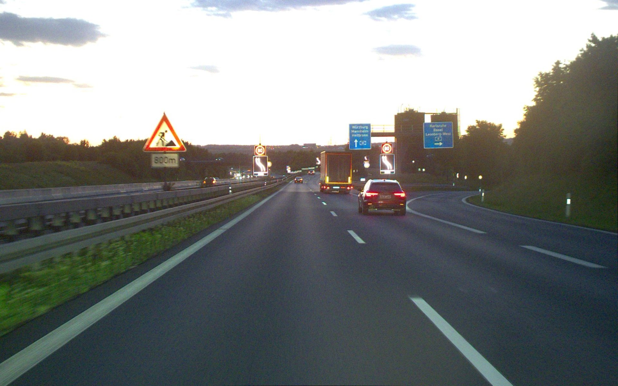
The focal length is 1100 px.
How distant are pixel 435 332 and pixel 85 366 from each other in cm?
361

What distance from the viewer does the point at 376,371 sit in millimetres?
8553

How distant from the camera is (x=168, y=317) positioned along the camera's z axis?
38.7 ft

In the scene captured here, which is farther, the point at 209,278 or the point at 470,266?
the point at 470,266

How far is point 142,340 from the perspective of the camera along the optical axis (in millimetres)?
10070

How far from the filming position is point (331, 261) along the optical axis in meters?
19.6

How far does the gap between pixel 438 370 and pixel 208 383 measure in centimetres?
186

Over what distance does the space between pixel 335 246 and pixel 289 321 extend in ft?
40.9

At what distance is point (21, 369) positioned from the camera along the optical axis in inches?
339

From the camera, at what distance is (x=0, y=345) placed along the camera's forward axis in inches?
385

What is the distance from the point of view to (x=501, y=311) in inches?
491

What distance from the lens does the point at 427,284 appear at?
15.5 meters

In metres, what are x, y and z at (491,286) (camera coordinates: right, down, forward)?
(2.63, 1.38, 15.76)

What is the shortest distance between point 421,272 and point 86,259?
5.22 meters

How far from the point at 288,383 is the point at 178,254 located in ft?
43.0

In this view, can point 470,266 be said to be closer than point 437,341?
No

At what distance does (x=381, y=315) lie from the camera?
12076 mm

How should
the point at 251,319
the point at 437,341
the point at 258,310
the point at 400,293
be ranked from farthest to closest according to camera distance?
the point at 400,293
the point at 258,310
the point at 251,319
the point at 437,341

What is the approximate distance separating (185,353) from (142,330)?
1.51 m

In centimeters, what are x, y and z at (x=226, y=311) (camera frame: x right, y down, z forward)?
(-90, 136, 1235)

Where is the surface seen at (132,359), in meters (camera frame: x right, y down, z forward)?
(-1.44, 1.40, 9.09)

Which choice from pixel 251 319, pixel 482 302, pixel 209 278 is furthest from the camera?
pixel 209 278
